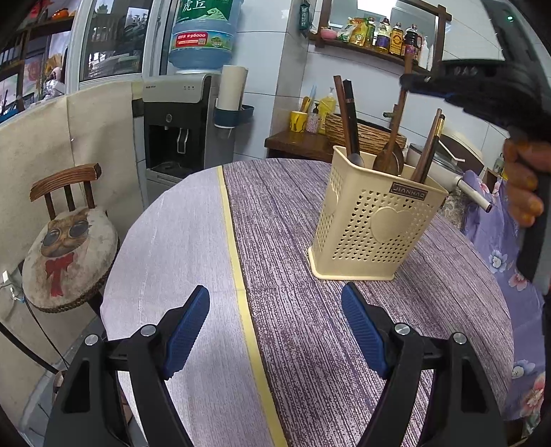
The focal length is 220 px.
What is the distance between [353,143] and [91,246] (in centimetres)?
54.3

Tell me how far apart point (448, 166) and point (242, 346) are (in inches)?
35.83

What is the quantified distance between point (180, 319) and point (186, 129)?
79.4cm

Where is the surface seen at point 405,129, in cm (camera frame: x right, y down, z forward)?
(72.8, -53.5, 98.8)

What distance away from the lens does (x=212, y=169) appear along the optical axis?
494mm

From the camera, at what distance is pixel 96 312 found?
0.467 metres

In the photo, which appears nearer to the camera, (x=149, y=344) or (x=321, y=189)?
(x=149, y=344)

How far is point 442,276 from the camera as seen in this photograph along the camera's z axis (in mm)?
304

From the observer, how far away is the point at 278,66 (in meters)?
0.714

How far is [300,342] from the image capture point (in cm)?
19.5

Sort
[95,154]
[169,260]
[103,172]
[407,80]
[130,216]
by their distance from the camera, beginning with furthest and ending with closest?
[130,216] → [103,172] → [95,154] → [169,260] → [407,80]

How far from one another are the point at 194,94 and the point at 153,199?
540mm

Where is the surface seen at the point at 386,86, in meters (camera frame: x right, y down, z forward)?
(0.605, -0.753, 0.903)

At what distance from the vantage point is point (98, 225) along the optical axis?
1.385 ft

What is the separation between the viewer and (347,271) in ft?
0.884

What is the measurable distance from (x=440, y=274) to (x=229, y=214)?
0.397 meters

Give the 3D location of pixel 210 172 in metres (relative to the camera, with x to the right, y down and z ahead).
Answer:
(-0.148, -0.118, 0.476)

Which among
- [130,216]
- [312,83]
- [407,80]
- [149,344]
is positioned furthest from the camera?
[312,83]

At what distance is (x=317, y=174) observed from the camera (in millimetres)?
571

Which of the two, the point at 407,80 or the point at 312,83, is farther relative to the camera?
the point at 312,83

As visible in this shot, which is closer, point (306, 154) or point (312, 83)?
point (306, 154)

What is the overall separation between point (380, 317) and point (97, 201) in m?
0.934

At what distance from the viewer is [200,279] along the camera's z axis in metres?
0.242
